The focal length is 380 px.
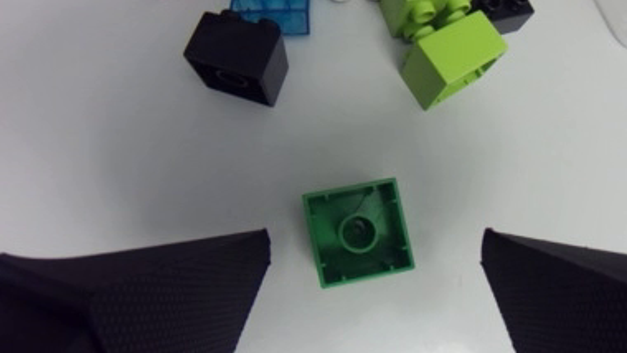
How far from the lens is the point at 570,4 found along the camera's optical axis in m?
0.154

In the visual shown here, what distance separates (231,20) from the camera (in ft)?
0.404

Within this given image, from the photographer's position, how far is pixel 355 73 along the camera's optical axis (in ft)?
0.495

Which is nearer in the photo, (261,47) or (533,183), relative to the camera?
(261,47)

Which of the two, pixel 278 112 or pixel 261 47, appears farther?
pixel 278 112

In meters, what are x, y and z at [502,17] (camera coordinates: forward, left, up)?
(0.134, -0.078, 0.067)

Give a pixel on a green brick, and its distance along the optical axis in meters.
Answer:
[358, 231], 0.129 meters

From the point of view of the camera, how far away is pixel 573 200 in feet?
0.459

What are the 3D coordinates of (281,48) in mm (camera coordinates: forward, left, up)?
(129, 13, 45)

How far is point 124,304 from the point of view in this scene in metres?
0.052

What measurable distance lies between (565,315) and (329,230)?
86 millimetres

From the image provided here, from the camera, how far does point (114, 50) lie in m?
0.157

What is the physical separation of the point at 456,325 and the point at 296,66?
126mm

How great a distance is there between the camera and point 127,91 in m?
0.154

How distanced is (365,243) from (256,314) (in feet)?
0.174

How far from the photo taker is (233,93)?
0.149m

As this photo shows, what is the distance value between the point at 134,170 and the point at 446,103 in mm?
136

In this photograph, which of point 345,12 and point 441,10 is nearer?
point 441,10
